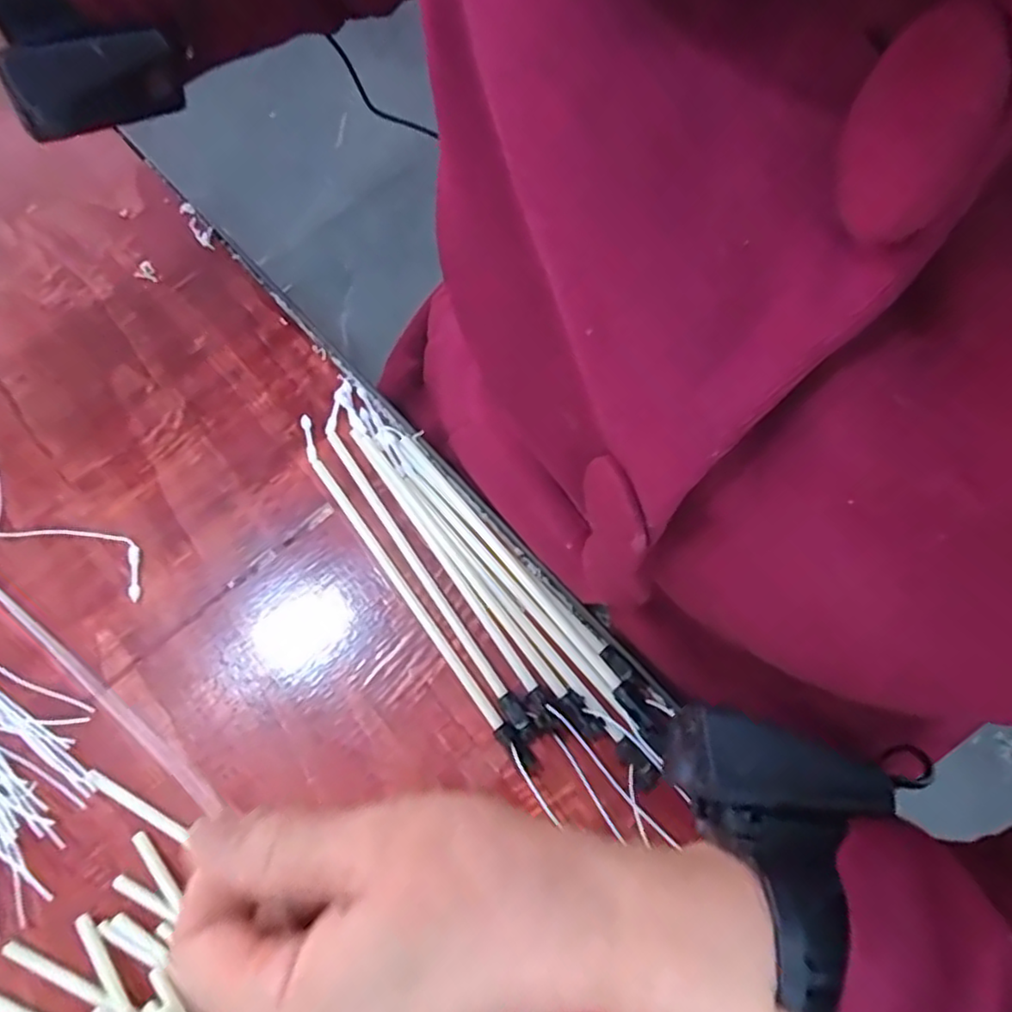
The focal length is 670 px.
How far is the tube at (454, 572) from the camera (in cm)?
35.7
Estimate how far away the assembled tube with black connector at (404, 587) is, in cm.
35.3
